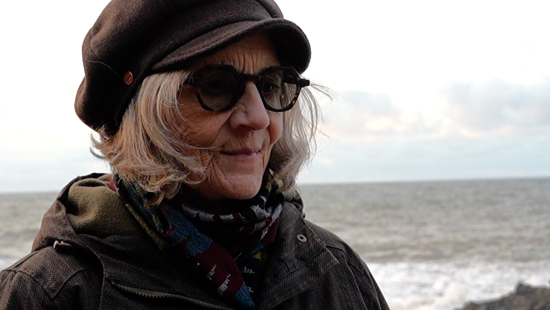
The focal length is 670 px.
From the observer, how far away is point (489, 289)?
549 inches

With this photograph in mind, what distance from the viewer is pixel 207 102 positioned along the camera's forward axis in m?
1.76

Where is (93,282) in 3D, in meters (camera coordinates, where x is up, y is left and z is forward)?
(-0.31, 0.45, 1.65)

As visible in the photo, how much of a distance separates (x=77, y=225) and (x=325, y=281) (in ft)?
2.48

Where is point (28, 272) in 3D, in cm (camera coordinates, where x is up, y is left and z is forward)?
(-29, 60, 163)

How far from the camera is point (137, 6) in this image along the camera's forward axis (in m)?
1.73

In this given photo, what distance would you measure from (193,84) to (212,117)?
10cm

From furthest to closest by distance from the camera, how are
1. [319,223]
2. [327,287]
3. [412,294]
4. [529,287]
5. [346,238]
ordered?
[319,223] → [346,238] → [412,294] → [529,287] → [327,287]

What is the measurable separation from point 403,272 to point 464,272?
1.44m

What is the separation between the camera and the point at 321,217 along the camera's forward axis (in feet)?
112

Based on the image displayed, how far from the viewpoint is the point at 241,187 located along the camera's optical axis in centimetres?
183

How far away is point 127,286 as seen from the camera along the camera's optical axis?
5.36 feet

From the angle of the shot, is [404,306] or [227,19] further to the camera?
[404,306]

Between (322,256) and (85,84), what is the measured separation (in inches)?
33.4

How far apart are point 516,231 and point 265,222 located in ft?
83.9

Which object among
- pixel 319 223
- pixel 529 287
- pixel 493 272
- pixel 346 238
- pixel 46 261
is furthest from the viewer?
pixel 319 223

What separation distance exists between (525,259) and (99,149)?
59.5 ft

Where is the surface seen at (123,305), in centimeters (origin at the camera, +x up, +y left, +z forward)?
(-36, 36, 161)

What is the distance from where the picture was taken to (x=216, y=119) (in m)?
1.77

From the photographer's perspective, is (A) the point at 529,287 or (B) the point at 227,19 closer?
(B) the point at 227,19

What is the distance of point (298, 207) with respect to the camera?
2215 mm

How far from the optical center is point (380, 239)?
77.8ft

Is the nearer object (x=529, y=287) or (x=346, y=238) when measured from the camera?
(x=529, y=287)
